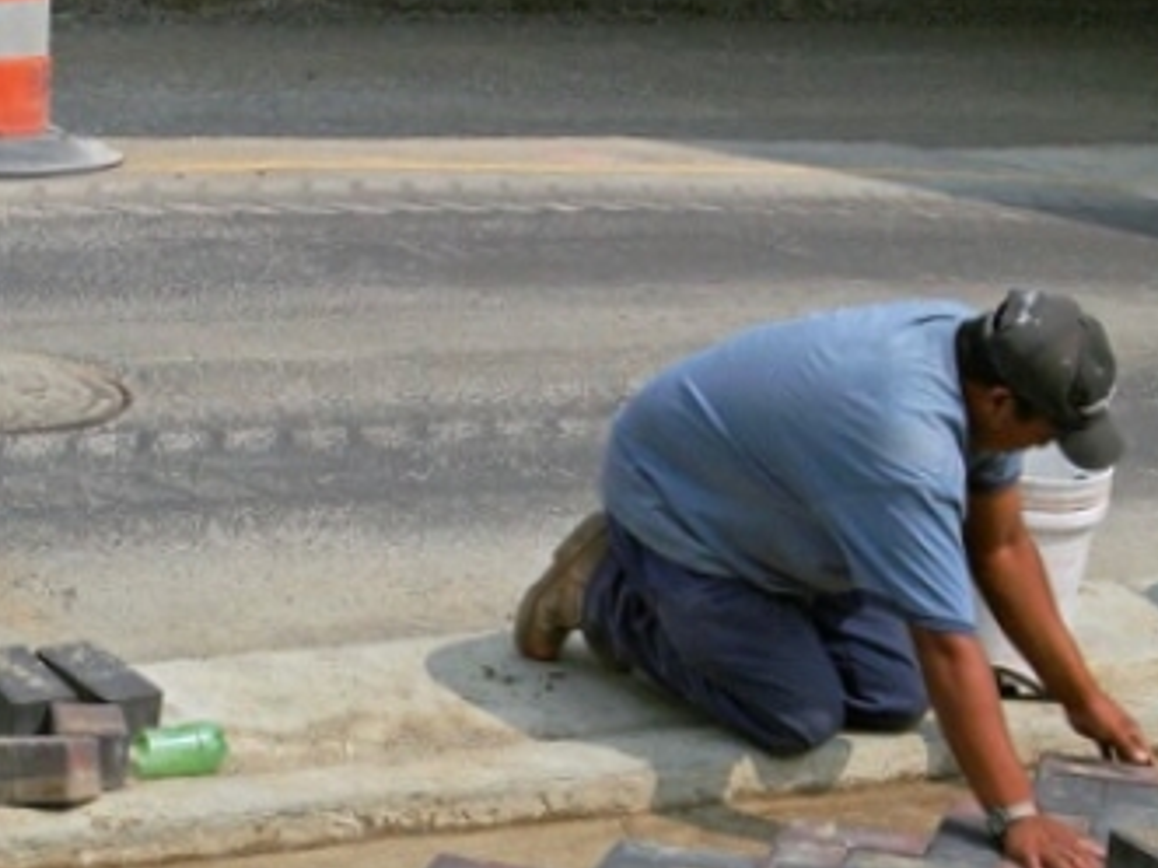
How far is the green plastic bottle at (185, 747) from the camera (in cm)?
650.8
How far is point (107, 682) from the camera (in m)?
6.562
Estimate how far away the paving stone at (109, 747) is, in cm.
633.6
